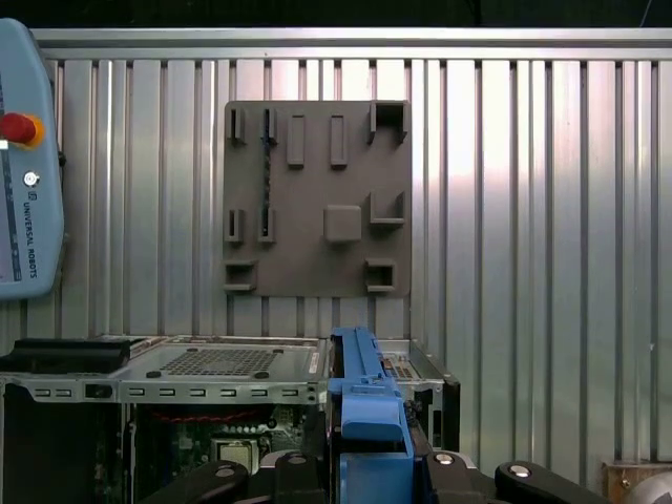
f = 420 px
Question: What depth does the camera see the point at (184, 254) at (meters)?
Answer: 0.466 meters.

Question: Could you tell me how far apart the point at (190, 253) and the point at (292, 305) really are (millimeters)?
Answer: I get 128 millimeters.

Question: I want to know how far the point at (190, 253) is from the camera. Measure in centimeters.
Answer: Around 46.5 centimeters.

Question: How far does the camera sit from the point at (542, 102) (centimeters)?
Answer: The camera is 46.5 centimeters from the point at (542, 102).

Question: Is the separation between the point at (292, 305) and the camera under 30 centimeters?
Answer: Nope.

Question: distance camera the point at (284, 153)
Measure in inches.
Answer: I'd say 17.9 inches.

